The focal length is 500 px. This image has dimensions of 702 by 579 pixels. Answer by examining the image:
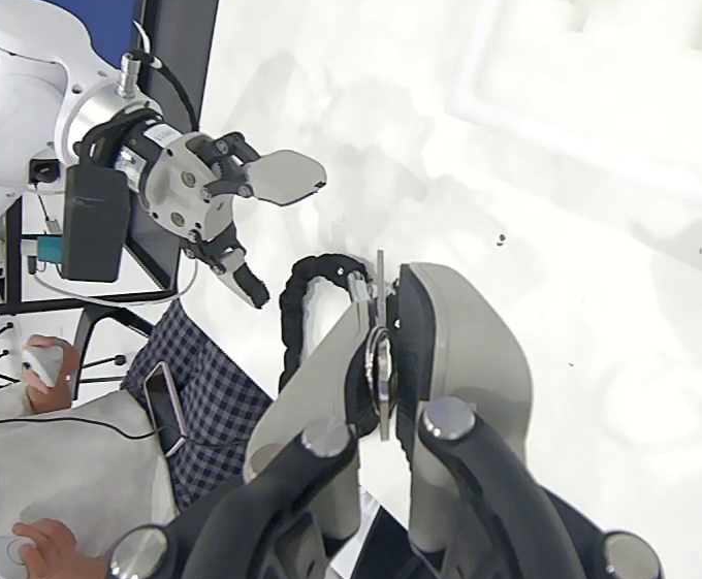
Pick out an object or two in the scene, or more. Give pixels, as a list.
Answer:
- key (380, 374)

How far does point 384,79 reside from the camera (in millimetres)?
438

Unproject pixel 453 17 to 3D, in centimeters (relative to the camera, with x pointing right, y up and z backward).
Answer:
(7.9, 21.4, -38.1)

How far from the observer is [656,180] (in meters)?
0.258

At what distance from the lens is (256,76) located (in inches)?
22.65

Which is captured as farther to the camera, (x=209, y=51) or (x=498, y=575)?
(x=209, y=51)

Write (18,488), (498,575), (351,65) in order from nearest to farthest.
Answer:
(498,575)
(351,65)
(18,488)

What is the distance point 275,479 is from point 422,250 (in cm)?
35.9

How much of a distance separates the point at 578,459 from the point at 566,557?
1.052ft

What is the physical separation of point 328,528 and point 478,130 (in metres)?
0.351

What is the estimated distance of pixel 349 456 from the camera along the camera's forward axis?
8.3cm

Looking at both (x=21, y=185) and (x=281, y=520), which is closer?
(x=281, y=520)

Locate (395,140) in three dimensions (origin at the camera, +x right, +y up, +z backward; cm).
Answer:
(3.8, 13.1, -43.6)

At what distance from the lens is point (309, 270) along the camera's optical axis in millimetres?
501

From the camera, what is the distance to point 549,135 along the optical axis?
0.300 metres

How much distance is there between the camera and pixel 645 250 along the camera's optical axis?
11.68 inches

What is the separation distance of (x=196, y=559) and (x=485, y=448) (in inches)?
1.80

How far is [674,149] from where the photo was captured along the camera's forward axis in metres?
0.253
